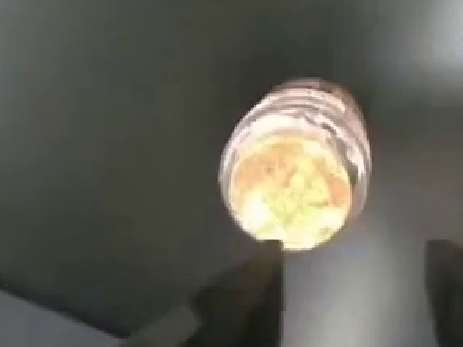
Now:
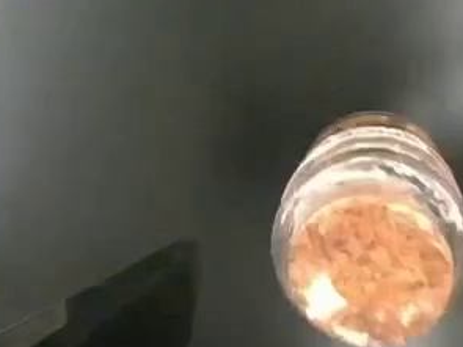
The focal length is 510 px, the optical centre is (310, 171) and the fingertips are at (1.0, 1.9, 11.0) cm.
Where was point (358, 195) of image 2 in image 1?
[285, 135]
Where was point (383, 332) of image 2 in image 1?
[298, 237]
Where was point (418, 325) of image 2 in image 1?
[323, 233]
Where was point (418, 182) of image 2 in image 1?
[331, 130]
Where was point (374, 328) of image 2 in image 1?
[291, 234]
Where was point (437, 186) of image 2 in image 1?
[346, 134]
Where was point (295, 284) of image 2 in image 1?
[235, 200]
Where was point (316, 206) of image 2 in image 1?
[254, 141]
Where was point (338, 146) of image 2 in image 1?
[275, 101]
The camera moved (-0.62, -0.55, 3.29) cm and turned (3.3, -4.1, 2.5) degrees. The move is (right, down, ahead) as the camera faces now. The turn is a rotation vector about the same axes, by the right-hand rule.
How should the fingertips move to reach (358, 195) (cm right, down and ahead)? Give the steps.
Match in image 1: (285, 135)
Lens distortion: small
With the camera's turn undone = (285, 135) rotated by (-3.3, 4.1, -2.5) degrees = (321, 165)
Disparity in x = 321 - 358 = -37 px
Pixels from centre = 321 - 310 = 11 px
Depth = (focal length * move right - pixels from centre * move ahead) / disparity = (510 * (-0.62) - 11 * 3.29) / (-37) = (-316.2 - 36.19) / (-37) = -352.39 / (-37) = 9.5 cm
Right of the camera = (x - centre x) * depth / focal length = (358 - 310) * 9.5 / 510 = 0.9 cm
Down from the camera = (y - centre y) * depth / focal length = (195 - 171) * 9.5 / 510 = 0.4 cm
From the fingertips = (right, down, depth) - fingertips = (0.9, 0.4, 9.5) - (1.0, 1.9, 11.0) = (-0.1, -1.5, -1.5) cm
Between the fingers? no
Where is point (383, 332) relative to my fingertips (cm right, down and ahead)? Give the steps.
Match in image 1: (298, 237)
Lens distortion: small
With the camera's turn undone = (298, 237) rotated by (-3.3, 4.1, -2.5) degrees = (338, 267)
Disparity in y = 267 - 332 = -65 px
Pixels from centre = 267 - 171 = 96 px
Depth = (focal length * move down - pixels from centre * move ahead) / disparity = (510 * (-0.55) - 96 * 3.29) / (-65) = (-280.5 - 315.84) / (-65) = -596.34 / (-65) = 9.2 cm
Right of the camera = (x - centre x) * depth / focal length = (383 - 310) * 9.2 / 510 = 1.3 cm
Down from the camera = (y - centre y) * depth / focal length = (332 - 171) * 9.2 / 510 = 2.9 cm
From the fingertips = (right, down, depth) - fingertips = (1.3, 2.9, 9.2) - (1.0, 1.9, 11.0) = (0.3, 1.0, -1.8) cm
Between the fingers? yes
